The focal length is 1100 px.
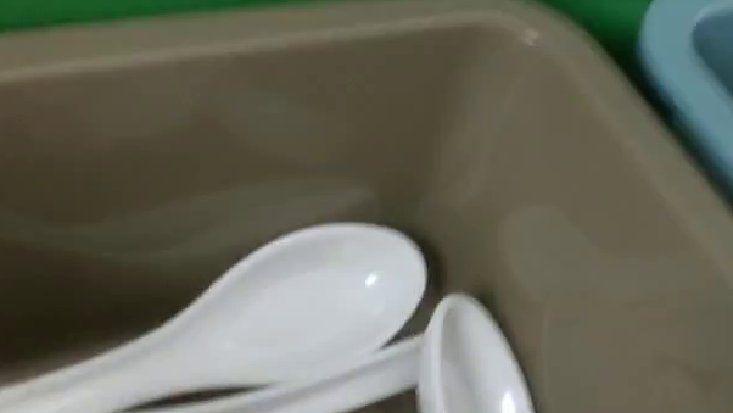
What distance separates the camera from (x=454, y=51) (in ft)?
0.965

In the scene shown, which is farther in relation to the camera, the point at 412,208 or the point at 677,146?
the point at 412,208

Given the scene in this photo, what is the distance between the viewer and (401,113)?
1.002 ft

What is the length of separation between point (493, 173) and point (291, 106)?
0.195 feet

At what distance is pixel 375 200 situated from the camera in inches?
12.54

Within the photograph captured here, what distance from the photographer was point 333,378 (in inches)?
11.07

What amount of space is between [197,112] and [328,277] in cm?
5.7

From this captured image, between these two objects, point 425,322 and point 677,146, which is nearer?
point 677,146

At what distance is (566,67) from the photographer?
10.90 inches

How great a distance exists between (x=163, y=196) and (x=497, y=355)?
9.6 cm

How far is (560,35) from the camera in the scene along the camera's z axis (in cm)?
28.2

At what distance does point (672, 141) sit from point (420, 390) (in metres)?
0.089

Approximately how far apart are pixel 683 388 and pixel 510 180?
0.074 m

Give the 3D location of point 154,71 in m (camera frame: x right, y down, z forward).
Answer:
(-0.048, -0.030, 0.253)

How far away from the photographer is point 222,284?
0.282m

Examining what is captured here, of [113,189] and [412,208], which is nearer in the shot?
[113,189]

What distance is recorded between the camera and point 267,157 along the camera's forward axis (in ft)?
0.954

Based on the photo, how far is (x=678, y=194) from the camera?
0.839 ft

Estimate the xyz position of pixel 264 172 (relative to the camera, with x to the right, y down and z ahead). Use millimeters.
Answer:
(-27, -9, 292)

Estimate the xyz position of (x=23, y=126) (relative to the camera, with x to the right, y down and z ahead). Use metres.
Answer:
(-0.074, -0.017, 0.246)

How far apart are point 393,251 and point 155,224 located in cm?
6.4
